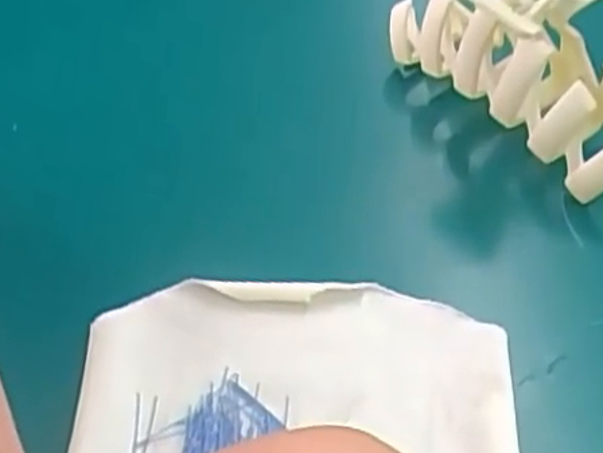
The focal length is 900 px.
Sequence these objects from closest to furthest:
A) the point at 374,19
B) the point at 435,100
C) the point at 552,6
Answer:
1. the point at 552,6
2. the point at 435,100
3. the point at 374,19

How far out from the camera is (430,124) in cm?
34.9

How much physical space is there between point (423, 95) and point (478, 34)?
0.136 ft

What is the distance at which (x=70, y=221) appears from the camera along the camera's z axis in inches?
35.29

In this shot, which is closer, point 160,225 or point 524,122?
point 524,122

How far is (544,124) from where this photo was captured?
11.31 inches

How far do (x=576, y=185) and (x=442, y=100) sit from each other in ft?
0.216

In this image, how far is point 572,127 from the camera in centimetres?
28.3

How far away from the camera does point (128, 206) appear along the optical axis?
2.732ft

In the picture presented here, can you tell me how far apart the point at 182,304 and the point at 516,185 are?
13.6 centimetres

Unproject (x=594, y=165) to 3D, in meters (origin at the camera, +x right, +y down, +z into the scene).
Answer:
(0.095, -0.020, 0.285)

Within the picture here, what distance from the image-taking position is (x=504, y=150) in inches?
12.87

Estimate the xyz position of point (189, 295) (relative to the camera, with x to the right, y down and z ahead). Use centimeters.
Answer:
(-3.3, 2.0, 26.7)

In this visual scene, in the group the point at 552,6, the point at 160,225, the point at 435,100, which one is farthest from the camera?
the point at 160,225

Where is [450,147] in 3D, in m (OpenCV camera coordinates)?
(0.058, -0.031, 0.347)

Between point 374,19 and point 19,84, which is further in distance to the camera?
point 19,84

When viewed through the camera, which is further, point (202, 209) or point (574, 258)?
point (202, 209)

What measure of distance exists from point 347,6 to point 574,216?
0.240 metres

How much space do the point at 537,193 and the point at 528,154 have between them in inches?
0.60

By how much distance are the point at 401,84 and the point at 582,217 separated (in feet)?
0.300

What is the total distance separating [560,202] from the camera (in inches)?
12.00

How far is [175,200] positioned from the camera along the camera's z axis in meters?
0.789

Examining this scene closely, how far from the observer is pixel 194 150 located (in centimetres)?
74.7
